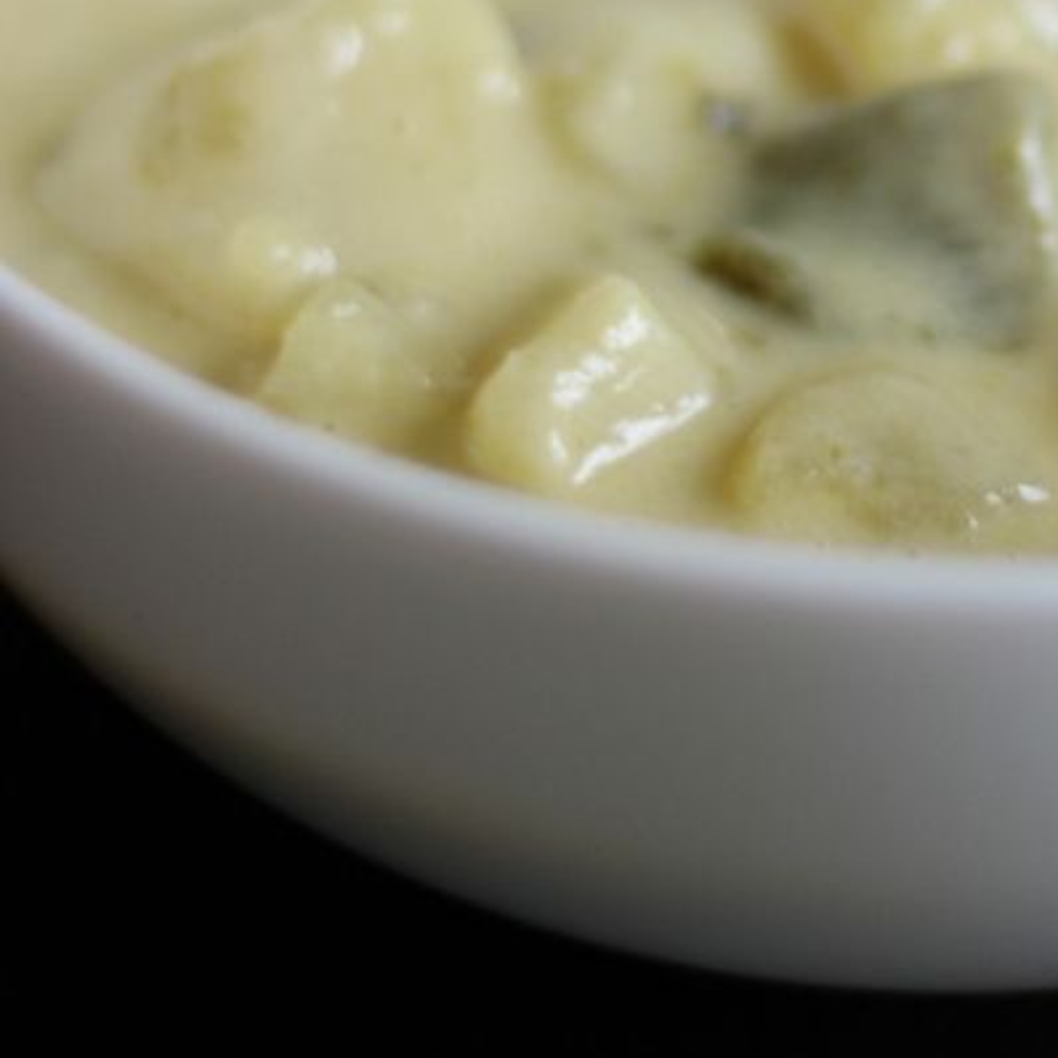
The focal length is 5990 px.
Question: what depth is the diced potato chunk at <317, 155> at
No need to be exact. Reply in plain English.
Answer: Depth: 417mm.

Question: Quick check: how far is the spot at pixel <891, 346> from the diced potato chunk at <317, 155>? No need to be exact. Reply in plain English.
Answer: approx 43mm

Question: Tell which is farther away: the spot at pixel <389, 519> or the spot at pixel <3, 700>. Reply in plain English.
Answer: That's the spot at pixel <3, 700>.

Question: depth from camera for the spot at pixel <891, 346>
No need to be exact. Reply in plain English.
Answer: Maybe 409mm.

